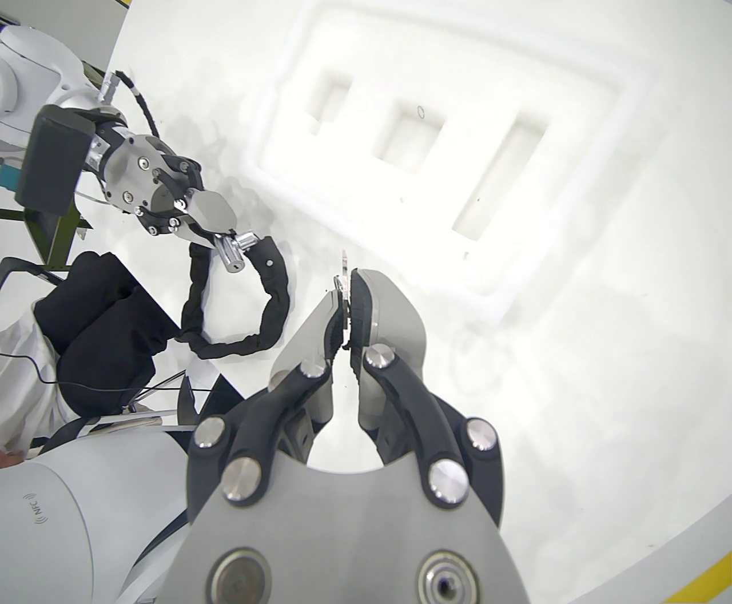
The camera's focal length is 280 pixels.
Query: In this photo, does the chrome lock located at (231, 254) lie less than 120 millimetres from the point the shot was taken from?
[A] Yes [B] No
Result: [B] No
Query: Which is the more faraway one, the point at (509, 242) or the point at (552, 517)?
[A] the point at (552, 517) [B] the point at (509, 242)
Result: [A] the point at (552, 517)
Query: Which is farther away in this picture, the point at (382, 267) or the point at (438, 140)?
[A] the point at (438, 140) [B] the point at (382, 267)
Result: [B] the point at (382, 267)
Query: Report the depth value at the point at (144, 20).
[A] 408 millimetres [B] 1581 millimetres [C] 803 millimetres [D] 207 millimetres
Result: [A] 408 millimetres
